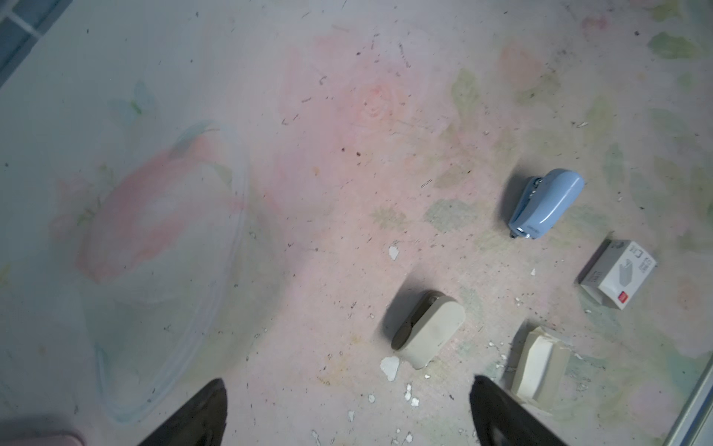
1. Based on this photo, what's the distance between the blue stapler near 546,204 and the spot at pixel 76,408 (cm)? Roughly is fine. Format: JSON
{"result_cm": 45}
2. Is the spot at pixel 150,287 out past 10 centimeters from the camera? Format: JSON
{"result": true}
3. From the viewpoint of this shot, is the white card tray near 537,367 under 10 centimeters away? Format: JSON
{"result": false}
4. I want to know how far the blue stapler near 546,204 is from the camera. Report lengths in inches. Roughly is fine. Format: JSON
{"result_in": 8}
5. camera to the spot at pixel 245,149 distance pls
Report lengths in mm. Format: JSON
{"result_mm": 245}
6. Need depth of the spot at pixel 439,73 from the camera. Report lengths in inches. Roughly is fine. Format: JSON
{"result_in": 10}
